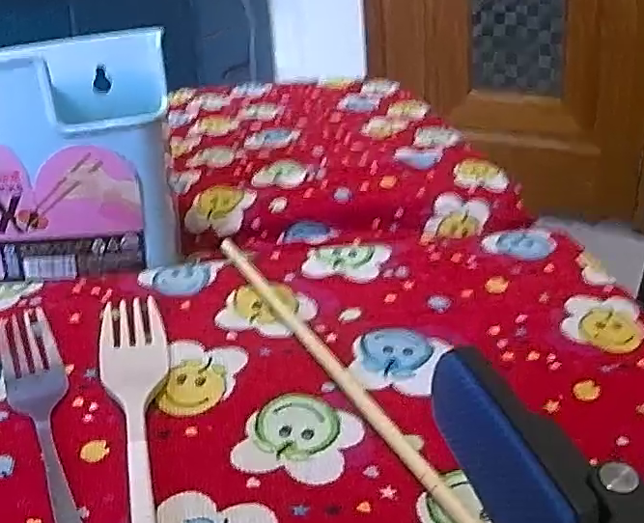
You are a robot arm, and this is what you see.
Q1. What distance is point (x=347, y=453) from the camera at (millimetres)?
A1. Roughly 172 mm

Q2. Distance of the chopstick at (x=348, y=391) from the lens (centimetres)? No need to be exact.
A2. Roughly 19 cm

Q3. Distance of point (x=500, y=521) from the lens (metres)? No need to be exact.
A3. Roughly 0.09 m

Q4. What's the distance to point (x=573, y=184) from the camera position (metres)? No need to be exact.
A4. Roughly 1.50 m

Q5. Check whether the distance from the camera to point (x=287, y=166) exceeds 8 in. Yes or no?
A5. Yes

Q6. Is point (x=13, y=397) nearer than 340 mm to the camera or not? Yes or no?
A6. Yes

